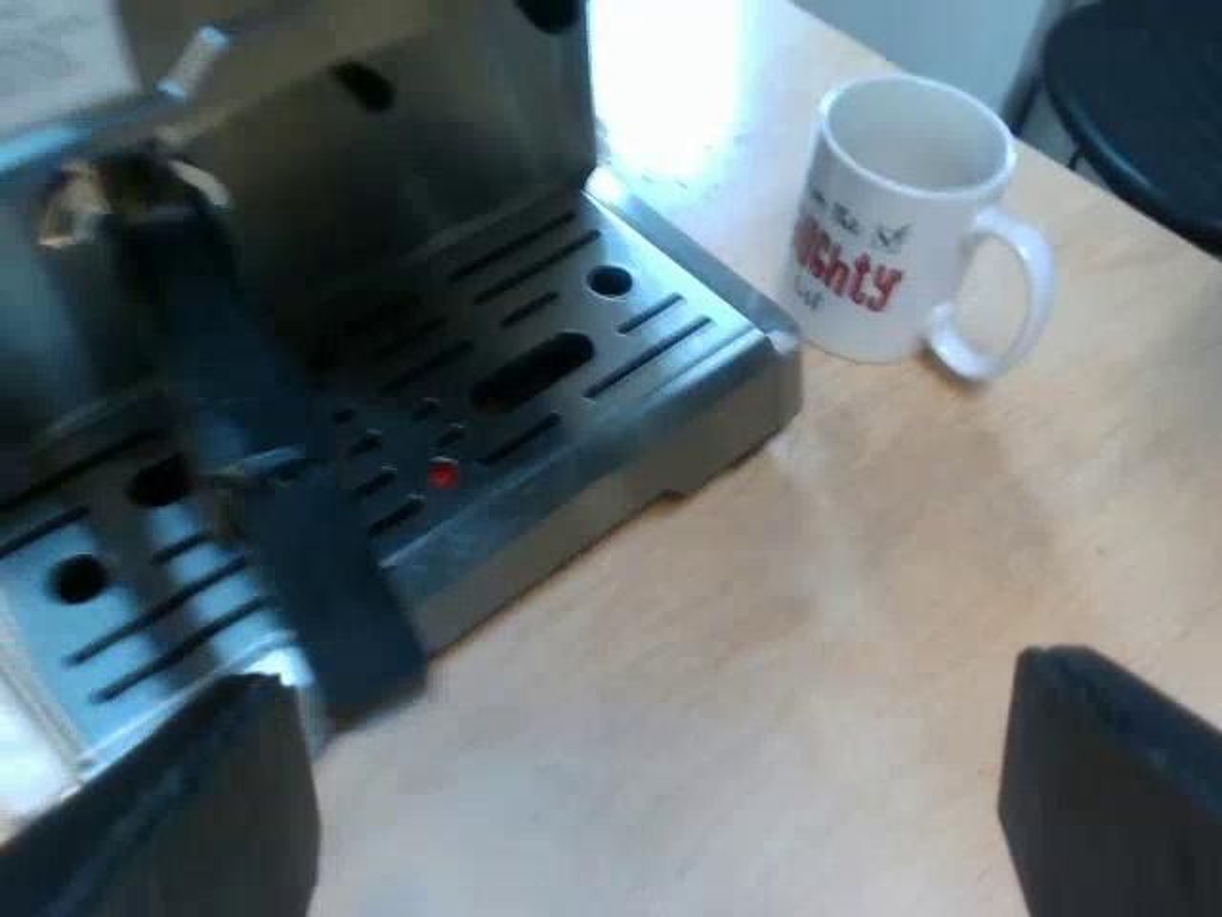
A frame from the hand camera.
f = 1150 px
Operator: Hey, how wide's the white mug? Use centimeters. Return JSON.
Robot: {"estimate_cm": 10.0}
